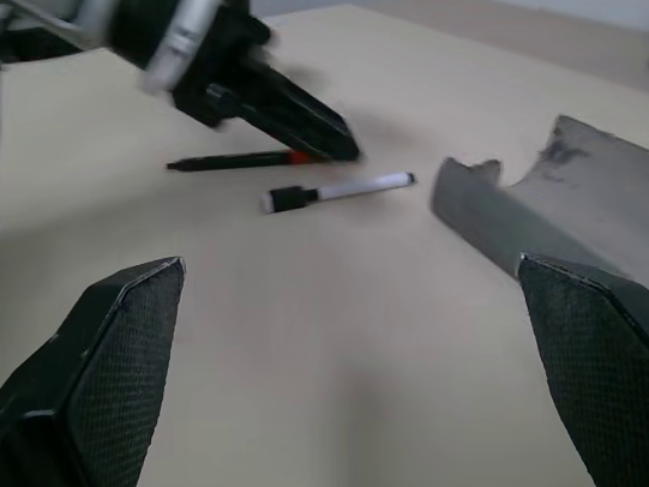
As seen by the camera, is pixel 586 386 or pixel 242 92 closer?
pixel 586 386

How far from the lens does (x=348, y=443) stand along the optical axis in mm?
177

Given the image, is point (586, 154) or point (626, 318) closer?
point (626, 318)

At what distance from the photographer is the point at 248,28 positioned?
9.36 inches

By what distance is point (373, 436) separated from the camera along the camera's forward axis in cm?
17.9

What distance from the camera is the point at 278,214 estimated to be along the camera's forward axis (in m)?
0.302

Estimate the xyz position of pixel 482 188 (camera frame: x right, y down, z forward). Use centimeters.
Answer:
(8.5, -2.9, 26.0)

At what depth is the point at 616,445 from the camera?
7.0cm

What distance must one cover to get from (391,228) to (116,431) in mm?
235

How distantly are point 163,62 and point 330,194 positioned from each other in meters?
0.131

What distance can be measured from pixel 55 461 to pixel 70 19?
23.1cm

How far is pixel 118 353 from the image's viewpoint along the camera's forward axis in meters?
0.067

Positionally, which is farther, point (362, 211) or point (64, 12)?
point (362, 211)

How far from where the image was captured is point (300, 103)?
0.267m

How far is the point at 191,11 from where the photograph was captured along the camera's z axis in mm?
216

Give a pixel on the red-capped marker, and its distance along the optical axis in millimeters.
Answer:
(240,162), 349 millimeters

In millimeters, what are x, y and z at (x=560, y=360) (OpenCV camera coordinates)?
(42, 21, 85)
